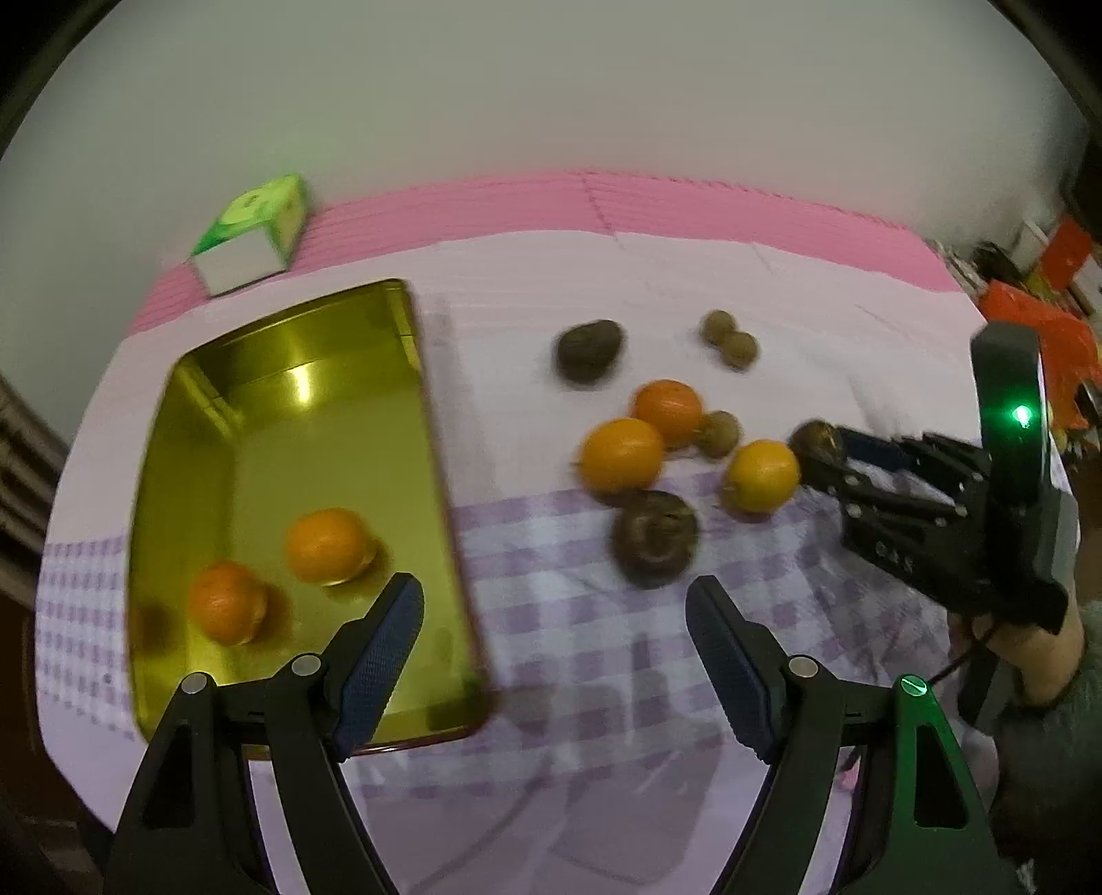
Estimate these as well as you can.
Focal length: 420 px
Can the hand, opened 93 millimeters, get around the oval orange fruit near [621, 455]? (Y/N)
Y.
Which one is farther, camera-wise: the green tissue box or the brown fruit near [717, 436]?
green tissue box
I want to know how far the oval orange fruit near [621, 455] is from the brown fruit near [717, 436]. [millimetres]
61
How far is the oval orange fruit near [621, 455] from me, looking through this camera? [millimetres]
187
